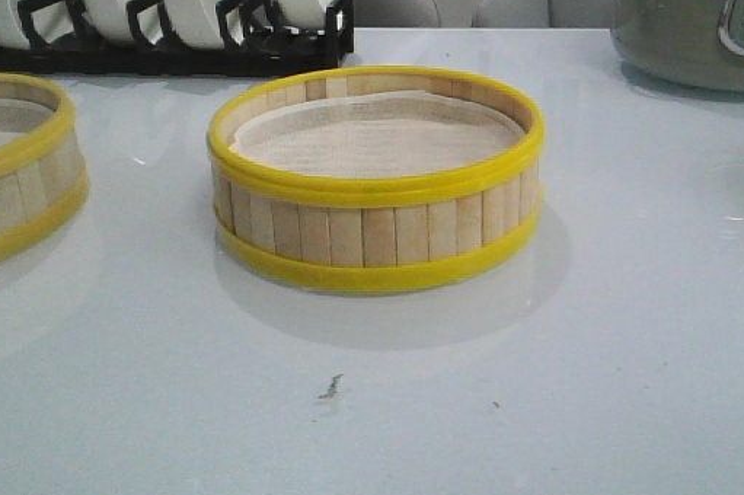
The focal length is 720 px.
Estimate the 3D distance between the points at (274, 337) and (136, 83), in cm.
48.7
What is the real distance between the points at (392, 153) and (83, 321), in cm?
22.6
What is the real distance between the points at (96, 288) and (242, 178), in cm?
10.9
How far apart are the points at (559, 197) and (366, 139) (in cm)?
14.9
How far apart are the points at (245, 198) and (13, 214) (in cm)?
14.8
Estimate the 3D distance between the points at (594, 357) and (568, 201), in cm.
16.7
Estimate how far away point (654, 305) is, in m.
0.40
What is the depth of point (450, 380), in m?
0.34
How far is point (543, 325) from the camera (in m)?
0.38
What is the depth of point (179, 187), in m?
0.53
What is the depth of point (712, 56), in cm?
66.2
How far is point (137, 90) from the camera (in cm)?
75.1
